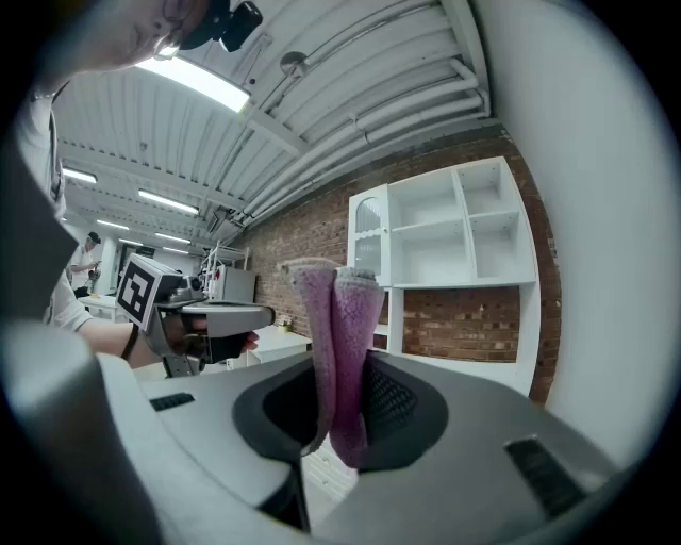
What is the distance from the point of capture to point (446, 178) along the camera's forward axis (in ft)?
2.533

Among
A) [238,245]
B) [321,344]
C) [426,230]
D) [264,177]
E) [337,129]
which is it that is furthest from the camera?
[238,245]

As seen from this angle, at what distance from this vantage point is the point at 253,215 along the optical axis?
8.500 ft

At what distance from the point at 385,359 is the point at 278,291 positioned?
2.254 meters

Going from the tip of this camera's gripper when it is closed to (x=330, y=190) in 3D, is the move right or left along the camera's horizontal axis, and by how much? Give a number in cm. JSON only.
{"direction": "left", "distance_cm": 12.6}

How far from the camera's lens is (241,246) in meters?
3.454

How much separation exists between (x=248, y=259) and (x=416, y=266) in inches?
123.56

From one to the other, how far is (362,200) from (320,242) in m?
0.788

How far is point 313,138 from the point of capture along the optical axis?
1.525m

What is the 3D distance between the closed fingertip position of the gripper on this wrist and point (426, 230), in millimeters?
920

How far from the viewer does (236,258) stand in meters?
3.043

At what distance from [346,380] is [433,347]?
43.83 inches

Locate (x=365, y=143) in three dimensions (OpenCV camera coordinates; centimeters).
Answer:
(21.6, -115.3, 122.3)

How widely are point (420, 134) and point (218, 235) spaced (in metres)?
5.060

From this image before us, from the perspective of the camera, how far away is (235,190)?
243.7 cm

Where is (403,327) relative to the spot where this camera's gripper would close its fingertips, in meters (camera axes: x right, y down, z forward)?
(0.447, 0.351, 0.951)

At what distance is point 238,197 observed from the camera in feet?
8.771

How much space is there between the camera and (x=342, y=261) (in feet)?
4.916

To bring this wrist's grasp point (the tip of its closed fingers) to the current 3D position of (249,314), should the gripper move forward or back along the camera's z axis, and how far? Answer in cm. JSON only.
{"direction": "forward", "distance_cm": 6.0}

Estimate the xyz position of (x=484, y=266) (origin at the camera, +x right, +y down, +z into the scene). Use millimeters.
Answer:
(817, -21, 737)

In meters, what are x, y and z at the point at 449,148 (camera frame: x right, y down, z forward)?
(0.884, -0.999, 0.976)

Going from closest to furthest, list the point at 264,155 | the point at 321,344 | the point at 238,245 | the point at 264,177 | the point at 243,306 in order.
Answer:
the point at 321,344 → the point at 243,306 → the point at 264,155 → the point at 264,177 → the point at 238,245

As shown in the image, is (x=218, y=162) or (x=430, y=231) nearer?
(x=430, y=231)

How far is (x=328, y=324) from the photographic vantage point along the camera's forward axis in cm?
8.1

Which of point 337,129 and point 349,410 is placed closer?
point 349,410

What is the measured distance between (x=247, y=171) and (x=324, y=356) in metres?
2.865

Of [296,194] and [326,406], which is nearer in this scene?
[326,406]
